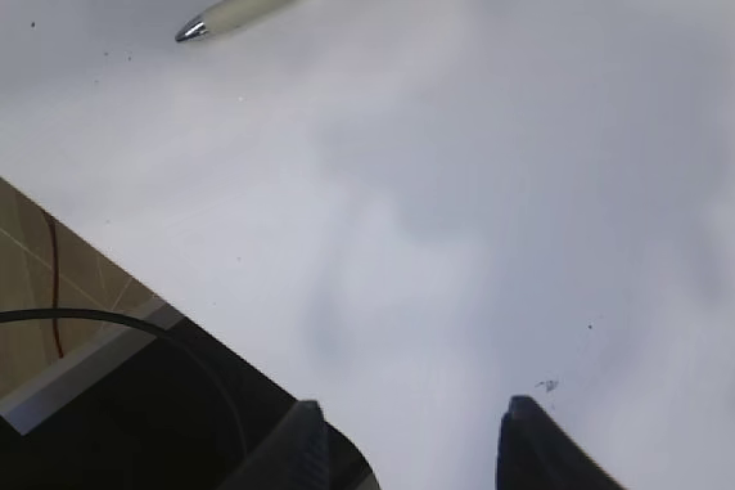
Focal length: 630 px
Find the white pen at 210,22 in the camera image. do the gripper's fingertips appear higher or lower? lower
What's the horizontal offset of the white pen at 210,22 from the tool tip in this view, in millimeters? 81 mm left
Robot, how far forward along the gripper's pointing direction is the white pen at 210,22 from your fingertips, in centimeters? approximately 19.9 cm
